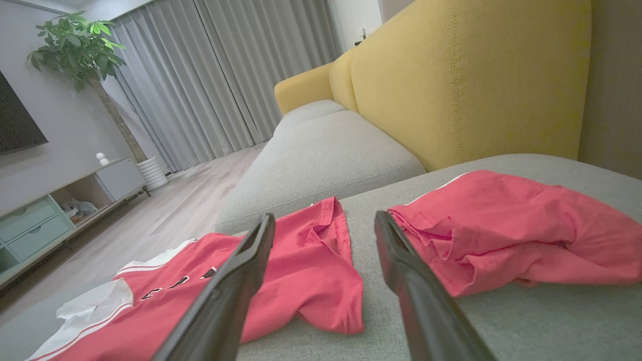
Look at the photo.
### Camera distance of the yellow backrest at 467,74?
459 mm

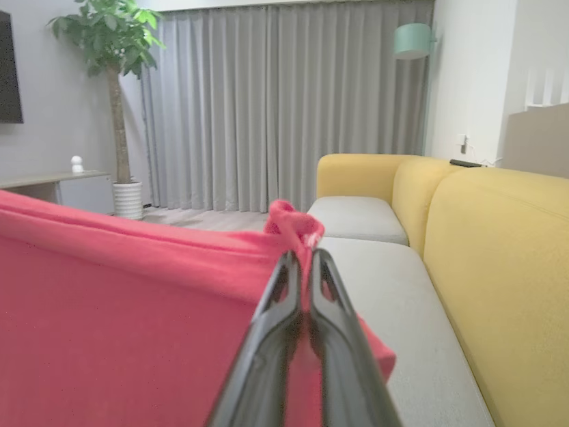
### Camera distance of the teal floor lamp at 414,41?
2616 mm

